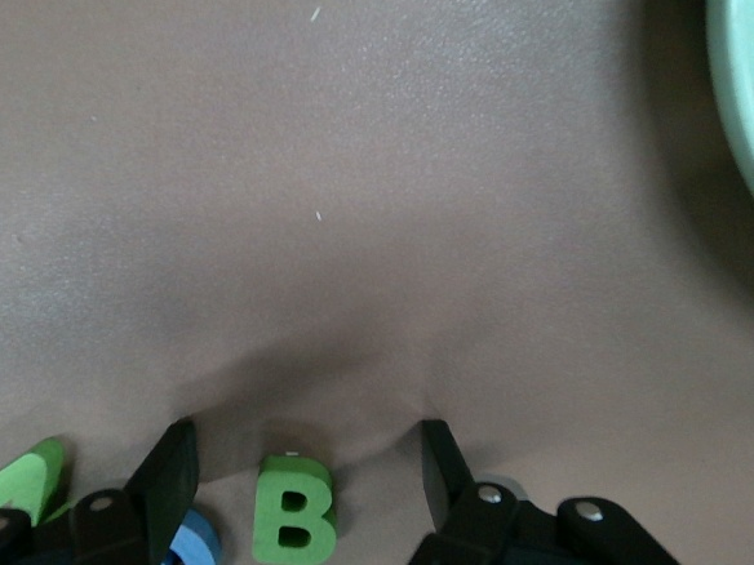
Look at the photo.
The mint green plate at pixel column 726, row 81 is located 147 mm from the end effector's fingertips.
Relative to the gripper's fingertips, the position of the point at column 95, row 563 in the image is lower.
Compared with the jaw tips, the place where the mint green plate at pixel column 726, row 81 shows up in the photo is higher.
